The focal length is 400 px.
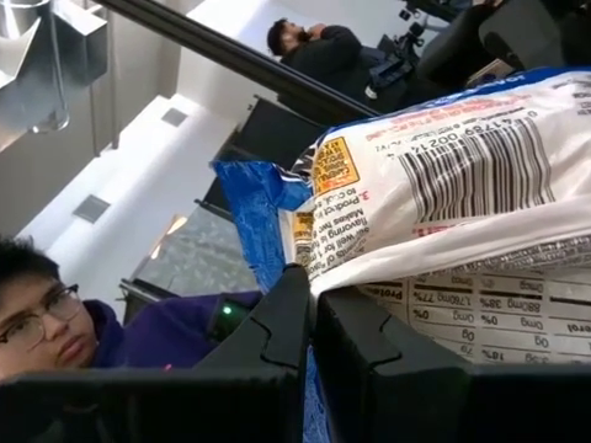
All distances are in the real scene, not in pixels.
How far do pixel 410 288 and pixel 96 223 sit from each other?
12.798 feet

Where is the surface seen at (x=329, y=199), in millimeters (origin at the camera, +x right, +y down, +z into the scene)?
(8, -5, 98)

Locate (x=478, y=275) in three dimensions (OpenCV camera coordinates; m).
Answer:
(0.040, 0.012, 0.090)

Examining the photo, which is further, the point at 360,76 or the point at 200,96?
the point at 200,96

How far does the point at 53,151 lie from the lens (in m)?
3.235

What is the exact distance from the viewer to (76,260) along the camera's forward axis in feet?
11.049

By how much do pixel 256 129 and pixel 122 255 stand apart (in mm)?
1601

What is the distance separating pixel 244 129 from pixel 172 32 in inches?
113.68

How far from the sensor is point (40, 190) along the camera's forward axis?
333.0 centimetres

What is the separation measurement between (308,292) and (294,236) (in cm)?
3.1

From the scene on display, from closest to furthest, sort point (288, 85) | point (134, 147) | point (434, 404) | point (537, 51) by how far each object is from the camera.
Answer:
point (434, 404) → point (537, 51) → point (288, 85) → point (134, 147)

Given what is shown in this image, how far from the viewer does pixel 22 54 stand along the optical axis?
1824mm

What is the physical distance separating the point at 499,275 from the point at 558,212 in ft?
0.059

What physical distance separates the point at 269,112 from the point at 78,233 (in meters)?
1.994

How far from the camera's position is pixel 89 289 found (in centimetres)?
327.8

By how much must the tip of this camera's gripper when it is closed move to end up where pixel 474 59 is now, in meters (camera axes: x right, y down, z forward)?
(0.083, -0.098, 0.092)

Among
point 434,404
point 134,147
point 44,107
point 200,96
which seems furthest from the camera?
point 200,96

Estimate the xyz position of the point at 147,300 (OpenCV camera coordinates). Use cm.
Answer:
(-79.4, 42.4, 211.0)

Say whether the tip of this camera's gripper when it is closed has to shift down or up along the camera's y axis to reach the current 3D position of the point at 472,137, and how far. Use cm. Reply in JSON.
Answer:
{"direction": "up", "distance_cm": 3.8}

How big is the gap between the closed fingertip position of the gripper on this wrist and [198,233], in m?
2.732

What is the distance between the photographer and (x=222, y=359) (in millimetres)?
60

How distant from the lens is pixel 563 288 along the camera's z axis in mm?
90

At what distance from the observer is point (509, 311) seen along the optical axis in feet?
0.295

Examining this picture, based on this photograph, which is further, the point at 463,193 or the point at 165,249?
the point at 165,249

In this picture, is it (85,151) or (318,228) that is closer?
(318,228)

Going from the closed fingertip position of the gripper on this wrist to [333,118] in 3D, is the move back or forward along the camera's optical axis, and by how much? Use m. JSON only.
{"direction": "forward", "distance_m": 0.536}

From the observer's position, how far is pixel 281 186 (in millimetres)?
124
